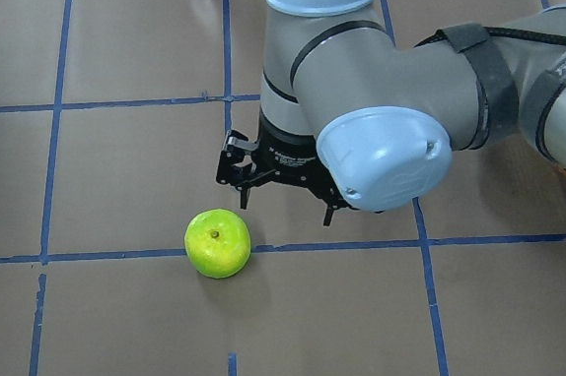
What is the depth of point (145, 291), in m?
0.869
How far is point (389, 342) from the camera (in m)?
0.828
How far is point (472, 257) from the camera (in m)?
0.864
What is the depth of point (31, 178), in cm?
94.5
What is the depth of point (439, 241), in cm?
87.3
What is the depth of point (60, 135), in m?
0.979
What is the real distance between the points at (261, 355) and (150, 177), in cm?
29.2
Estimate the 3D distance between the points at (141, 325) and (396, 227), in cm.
34.8
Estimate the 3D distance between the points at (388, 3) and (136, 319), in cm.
61.2
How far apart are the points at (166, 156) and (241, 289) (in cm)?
22.3
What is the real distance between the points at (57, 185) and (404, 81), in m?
0.595
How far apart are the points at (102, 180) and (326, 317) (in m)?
0.356
